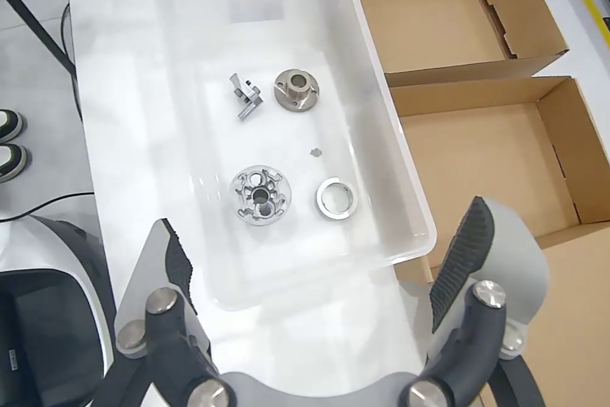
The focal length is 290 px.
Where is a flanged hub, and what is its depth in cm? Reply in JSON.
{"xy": [295, 90], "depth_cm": 34.6}
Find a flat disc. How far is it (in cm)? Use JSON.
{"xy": [262, 193], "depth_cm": 28.3}
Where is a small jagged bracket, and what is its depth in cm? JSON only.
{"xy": [246, 98], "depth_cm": 34.2}
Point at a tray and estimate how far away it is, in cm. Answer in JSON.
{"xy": [370, 49], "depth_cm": 29.5}
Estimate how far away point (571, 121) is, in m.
0.407
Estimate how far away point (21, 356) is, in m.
0.474
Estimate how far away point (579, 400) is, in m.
0.251
